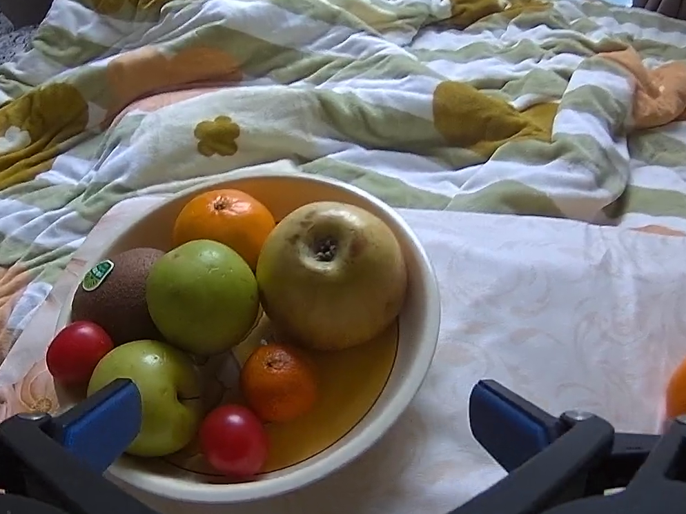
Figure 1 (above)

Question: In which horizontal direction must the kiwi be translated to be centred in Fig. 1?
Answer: right

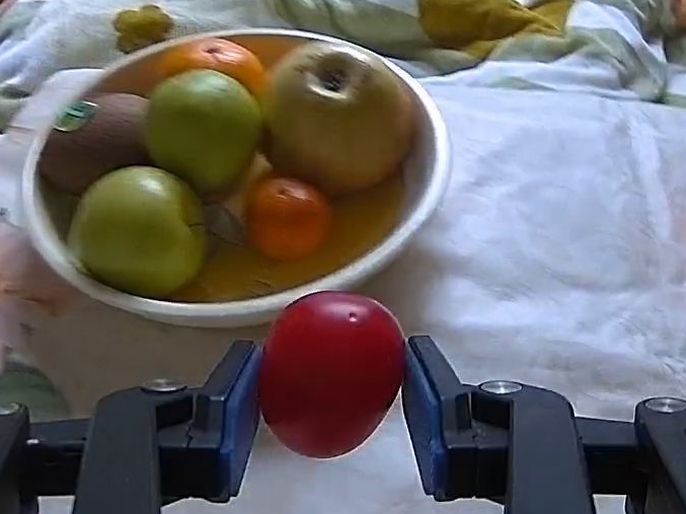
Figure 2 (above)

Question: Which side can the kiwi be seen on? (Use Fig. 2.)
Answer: left

